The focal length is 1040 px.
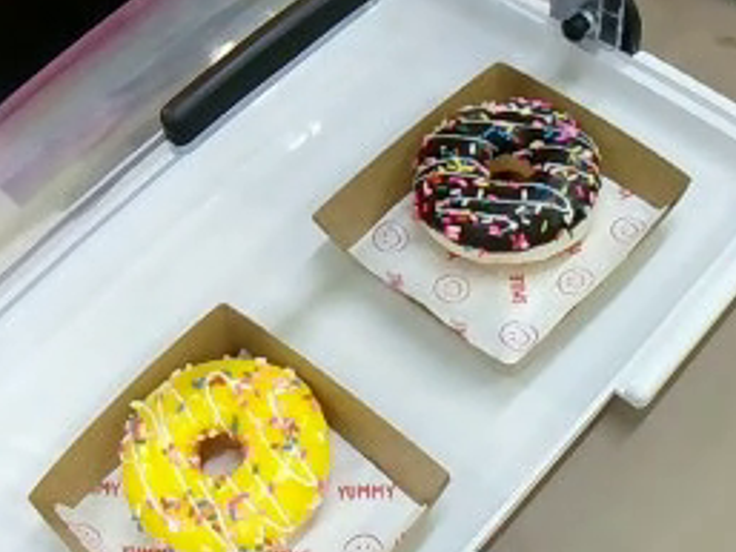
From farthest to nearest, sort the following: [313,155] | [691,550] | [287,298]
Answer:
[313,155]
[287,298]
[691,550]

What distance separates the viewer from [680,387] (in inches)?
18.60

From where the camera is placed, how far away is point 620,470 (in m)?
0.454

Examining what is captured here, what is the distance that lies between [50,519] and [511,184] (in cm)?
26.6

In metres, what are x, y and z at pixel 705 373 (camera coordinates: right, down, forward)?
(0.161, 0.046, 0.475)

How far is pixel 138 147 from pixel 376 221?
0.706ft

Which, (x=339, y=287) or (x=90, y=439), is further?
(x=339, y=287)

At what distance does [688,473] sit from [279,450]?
0.606ft

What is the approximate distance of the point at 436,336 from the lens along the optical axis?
49.8 cm

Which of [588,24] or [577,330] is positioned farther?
[588,24]

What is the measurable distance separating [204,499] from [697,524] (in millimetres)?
217

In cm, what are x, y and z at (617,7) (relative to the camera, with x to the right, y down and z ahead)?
(12.9, -14.5, 52.8)

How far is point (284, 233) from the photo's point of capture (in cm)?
54.1

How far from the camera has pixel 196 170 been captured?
572mm

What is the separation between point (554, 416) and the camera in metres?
0.461

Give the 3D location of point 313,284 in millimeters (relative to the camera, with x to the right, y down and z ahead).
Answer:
(-28, 4, 521)

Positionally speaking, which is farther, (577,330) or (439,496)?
(577,330)

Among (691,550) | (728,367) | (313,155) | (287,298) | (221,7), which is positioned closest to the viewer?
(221,7)

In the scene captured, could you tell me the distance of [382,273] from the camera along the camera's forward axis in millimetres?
515

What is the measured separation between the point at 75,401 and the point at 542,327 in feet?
0.760

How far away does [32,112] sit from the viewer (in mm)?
363

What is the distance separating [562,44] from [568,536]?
285 millimetres

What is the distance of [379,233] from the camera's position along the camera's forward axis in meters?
0.528
